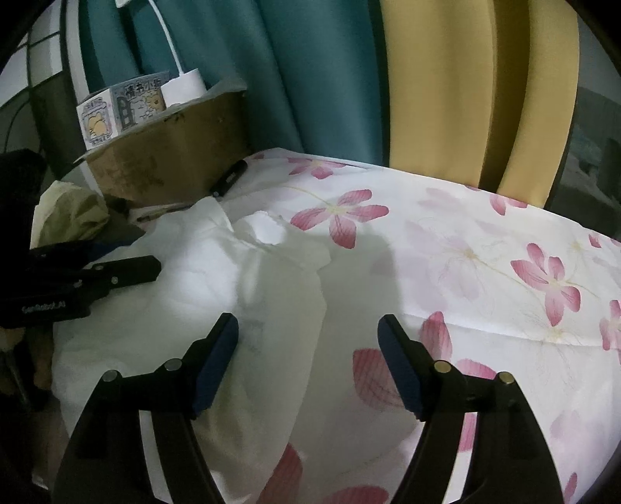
Camera-to-surface at 235,139 range? No need to be exact. Spell it out. -> Three hundred fifty-five millimetres
depth from camera for the white garment located at 202,279
No need to be exact. Spell it out. -> One hundred forty-one millimetres
i need the depth for the surface at 326,403
No need to be exact. Spell it out. -> One hundred twenty-three millimetres
How distant is the surface at 366,83 from the white garment located at 202,279? No need to be exact. Spell it out. -> Two hundred ninety-two millimetres
